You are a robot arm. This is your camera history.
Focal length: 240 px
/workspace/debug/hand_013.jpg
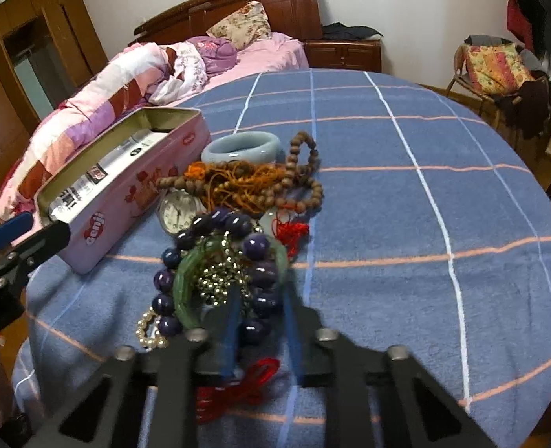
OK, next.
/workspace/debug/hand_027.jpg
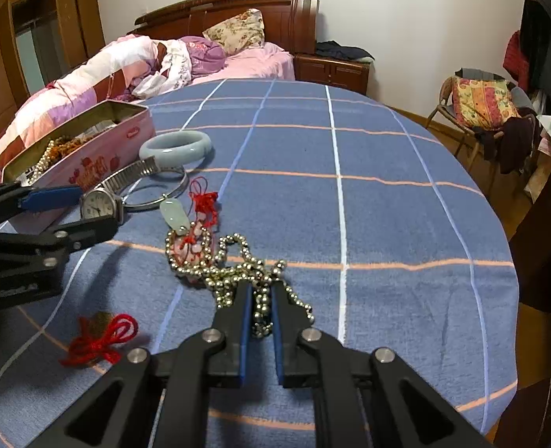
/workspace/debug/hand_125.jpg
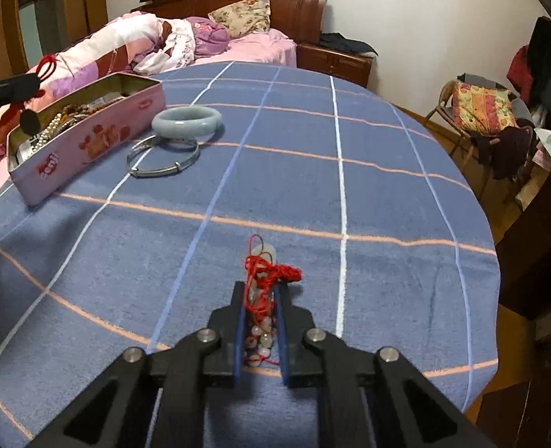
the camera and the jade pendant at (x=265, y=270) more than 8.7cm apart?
Yes
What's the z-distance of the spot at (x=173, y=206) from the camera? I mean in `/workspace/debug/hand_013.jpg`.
About 15.8cm
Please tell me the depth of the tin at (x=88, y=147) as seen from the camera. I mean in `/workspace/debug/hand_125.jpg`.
About 17.8cm
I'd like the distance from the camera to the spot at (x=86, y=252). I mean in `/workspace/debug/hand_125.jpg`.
About 12.8cm
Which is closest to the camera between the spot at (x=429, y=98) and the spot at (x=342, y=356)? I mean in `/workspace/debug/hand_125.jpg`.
The spot at (x=342, y=356)
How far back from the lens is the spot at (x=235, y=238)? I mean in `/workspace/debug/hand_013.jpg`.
About 12.4cm
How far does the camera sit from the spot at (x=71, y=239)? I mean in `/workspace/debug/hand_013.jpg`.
About 14.1cm
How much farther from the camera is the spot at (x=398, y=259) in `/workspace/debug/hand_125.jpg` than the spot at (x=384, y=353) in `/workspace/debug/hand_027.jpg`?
7.6cm
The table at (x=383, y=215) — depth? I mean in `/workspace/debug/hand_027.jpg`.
About 16.1cm
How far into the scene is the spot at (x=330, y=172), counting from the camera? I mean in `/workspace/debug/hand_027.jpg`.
About 19.8cm
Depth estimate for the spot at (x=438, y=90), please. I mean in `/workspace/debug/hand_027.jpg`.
About 141.9cm
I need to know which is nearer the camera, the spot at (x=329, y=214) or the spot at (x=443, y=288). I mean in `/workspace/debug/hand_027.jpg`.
The spot at (x=443, y=288)
